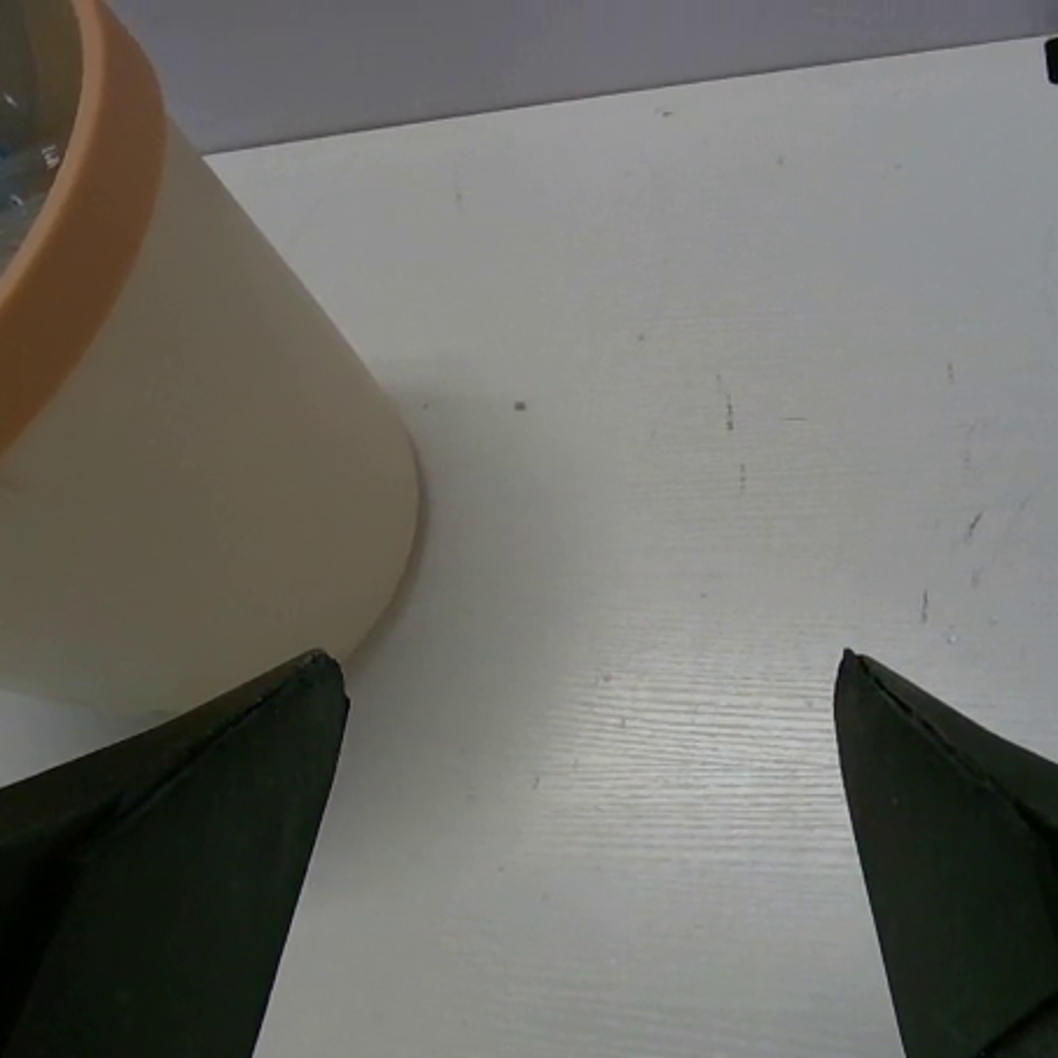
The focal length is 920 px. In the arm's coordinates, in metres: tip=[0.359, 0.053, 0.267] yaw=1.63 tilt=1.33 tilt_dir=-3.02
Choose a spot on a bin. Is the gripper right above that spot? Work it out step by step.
Bin: pixel (159, 491)
Spot straight below the gripper: (765, 867)
Gap right in the image: about -0.170 m
Gap up in the image: about 0.100 m
Image right, in the arm's axes = (cos(yaw), sin(yaw)) = (cos(1.63), sin(1.63)) = (-0.059, 0.998)
Image up, in the arm's axes = (-sin(yaw), cos(yaw)) = (-0.998, -0.059)
Move = gap right * image right + gap up * image up = -0.170 * (-0.059, 0.998) + 0.100 * (-0.998, -0.059) = (-0.090, -0.176) m
Goal = tip + move = (0.359, 0.053) + (-0.090, -0.176) = (0.269, -0.123) m
Distance to move = sqrt((-0.090)^2 + (-0.176)^2) = 0.198 m
Lined up (within 0.02 m)? 0.198 >= 0.02, so no
